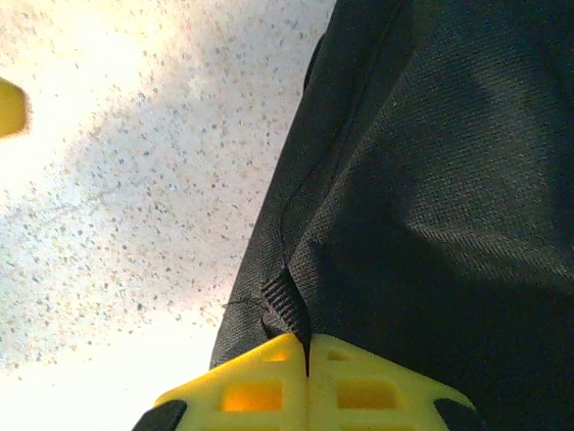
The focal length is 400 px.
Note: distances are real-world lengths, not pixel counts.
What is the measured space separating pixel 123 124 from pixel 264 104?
0.100 meters

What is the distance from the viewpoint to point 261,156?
241mm

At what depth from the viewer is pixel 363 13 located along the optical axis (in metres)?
0.162

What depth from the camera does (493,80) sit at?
0.380 ft

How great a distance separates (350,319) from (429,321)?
0.025 meters

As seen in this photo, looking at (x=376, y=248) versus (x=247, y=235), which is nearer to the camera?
(x=376, y=248)

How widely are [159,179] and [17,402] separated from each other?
166 mm

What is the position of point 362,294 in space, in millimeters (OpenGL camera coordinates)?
(24, -25, -128)

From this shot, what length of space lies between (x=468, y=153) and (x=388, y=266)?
4.3 cm

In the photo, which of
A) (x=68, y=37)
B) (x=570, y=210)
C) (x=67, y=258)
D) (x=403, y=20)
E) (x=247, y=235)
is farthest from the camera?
(x=68, y=37)

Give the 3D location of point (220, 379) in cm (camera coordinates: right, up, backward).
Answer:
(-1.2, -2.9, -7.2)

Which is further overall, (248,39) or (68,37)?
(68,37)

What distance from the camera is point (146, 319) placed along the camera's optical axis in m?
0.244

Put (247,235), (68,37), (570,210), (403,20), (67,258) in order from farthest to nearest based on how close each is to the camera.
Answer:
(68,37)
(67,258)
(247,235)
(403,20)
(570,210)

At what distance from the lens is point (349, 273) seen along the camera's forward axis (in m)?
0.128

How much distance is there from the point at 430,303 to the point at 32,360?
25.6 cm

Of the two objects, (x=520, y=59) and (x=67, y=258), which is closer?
(x=520, y=59)

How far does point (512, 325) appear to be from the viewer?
12.0 centimetres

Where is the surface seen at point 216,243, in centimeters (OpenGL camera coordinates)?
(-4.2, -1.7, -24.0)

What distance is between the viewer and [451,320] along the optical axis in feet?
0.408

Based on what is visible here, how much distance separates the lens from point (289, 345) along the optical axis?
0.274ft

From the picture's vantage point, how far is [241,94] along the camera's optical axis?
25.1cm
